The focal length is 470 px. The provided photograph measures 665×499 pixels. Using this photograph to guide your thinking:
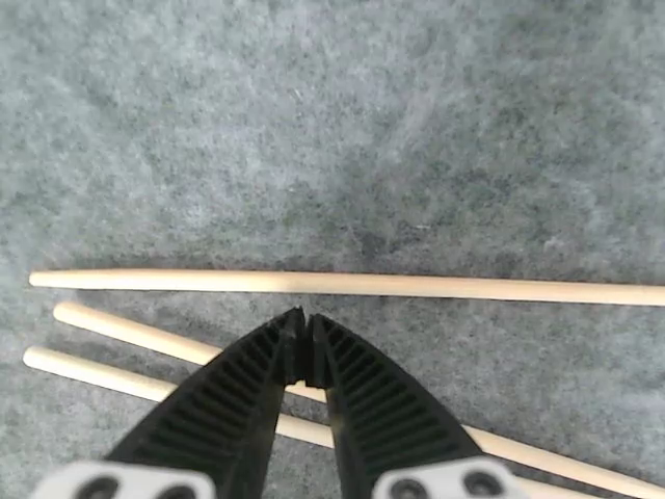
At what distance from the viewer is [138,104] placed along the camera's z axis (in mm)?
121

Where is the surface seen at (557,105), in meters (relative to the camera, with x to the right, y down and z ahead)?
(0.056, -0.038, 0.123)

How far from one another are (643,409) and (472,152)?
0.09m

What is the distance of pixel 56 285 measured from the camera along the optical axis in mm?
126

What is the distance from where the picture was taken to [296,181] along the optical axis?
12.5cm

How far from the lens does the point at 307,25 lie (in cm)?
11.8

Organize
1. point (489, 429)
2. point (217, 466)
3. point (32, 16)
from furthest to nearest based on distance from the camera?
point (489, 429), point (32, 16), point (217, 466)

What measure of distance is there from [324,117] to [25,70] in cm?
7.6

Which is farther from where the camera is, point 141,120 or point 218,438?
point 141,120

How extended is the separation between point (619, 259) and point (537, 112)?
48mm

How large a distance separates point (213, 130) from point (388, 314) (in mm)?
69

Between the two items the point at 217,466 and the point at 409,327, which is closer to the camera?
the point at 217,466

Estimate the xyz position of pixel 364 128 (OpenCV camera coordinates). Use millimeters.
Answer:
(6, -32, 123)

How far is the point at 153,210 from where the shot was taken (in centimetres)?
12.6

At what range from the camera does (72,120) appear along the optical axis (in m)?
0.12

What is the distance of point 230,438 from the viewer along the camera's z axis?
0.275 ft

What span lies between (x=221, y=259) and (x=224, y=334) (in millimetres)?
21

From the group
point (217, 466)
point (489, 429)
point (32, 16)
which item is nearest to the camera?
point (217, 466)

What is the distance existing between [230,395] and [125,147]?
7.2 cm

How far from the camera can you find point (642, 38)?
0.395 feet

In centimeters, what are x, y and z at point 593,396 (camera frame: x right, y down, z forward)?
(7.5, 4.4, 14.0)

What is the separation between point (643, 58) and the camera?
4.78 inches

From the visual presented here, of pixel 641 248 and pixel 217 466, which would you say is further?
pixel 641 248
